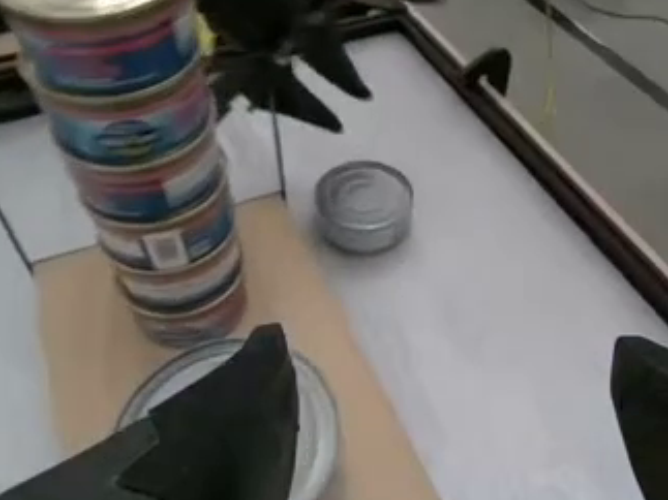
Compute the depth of the point at (369, 220) in camera coordinates. Answer in metres. Tell me briefly.
Answer:
I'd estimate 0.567 m.
Compute the depth of the point at (555, 381) in camera coordinates. Answer in metres. Tell me briefly.
Answer:
I'd estimate 0.492 m.
Compute the depth of the point at (336, 436) in camera coordinates. Answer in metres. Tell me briefly.
Answer:
I'd estimate 0.257 m.
Compute the depth of the point at (524, 91) in camera coordinates. Answer in metres. Tell me briefly.
Answer:
I'd estimate 2.190 m.
Compute the depth of the point at (650, 282) in camera coordinates. Answer in metres. Tell me briefly.
Answer:
I'd estimate 0.538 m.
